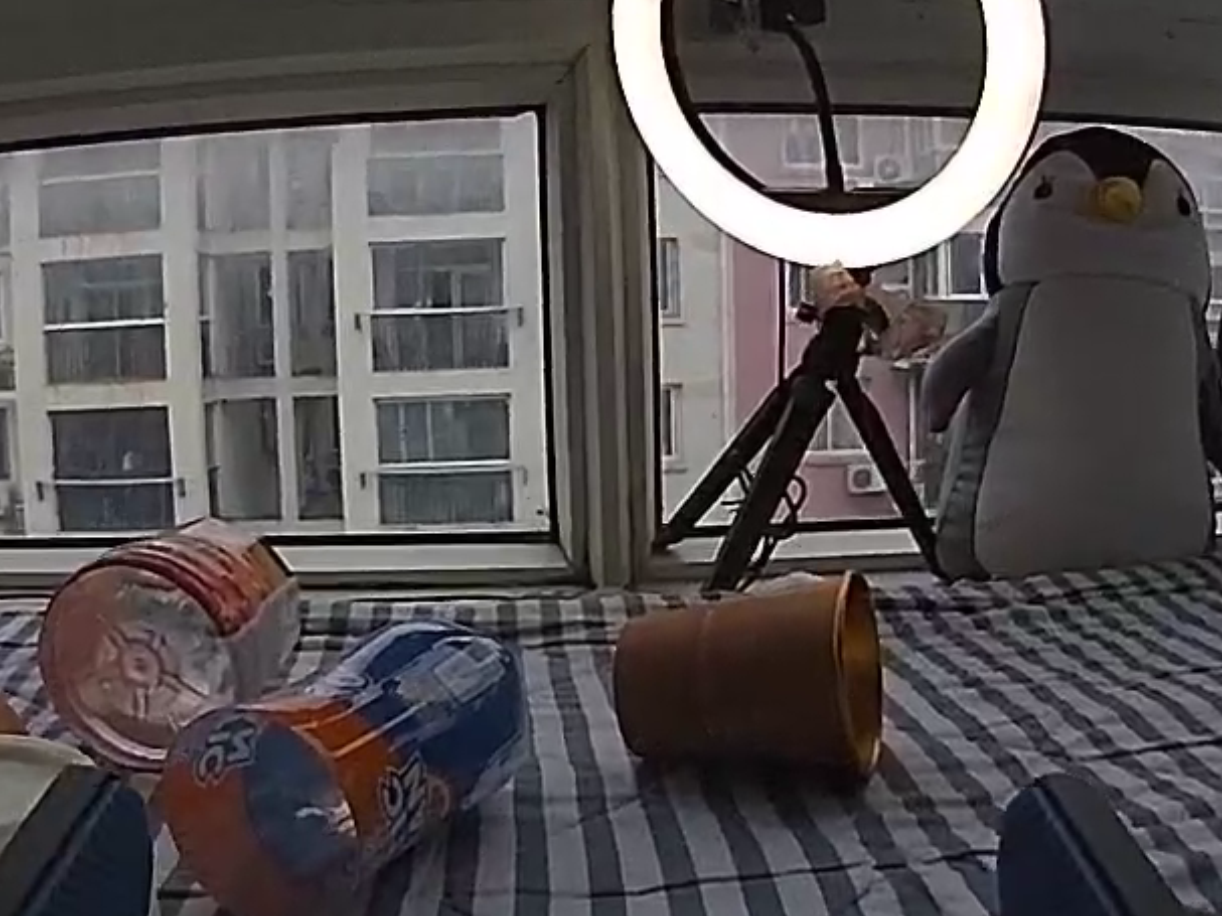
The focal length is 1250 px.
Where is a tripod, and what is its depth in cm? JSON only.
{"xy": [770, 441], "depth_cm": 75.0}
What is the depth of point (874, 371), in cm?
75.2
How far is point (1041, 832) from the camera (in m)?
0.10
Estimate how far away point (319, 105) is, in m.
0.78
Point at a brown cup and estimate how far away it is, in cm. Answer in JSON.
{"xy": [759, 679], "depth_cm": 40.7}
